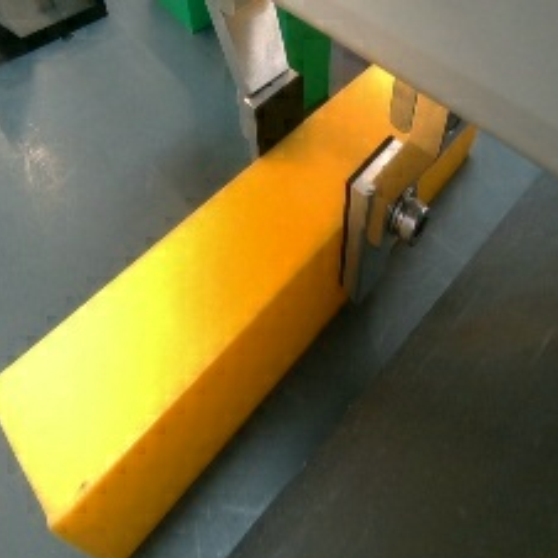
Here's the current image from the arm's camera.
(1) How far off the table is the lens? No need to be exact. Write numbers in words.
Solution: Twelve centimetres
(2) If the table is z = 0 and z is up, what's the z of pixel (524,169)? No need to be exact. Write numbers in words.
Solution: Zero centimetres
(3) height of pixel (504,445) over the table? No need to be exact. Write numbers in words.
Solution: Five centimetres
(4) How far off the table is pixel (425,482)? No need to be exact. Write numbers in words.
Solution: Four centimetres
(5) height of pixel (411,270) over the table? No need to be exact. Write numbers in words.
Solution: Zero centimetres
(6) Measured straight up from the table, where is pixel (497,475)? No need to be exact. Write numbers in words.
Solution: Five centimetres
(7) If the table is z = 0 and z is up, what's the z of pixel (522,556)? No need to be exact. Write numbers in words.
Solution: Six centimetres
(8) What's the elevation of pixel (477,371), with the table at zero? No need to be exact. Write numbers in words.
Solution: Four centimetres
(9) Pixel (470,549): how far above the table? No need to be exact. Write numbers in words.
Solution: Five centimetres
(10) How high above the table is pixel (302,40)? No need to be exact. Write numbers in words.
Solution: Three centimetres
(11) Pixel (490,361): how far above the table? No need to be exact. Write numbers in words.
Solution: Four centimetres
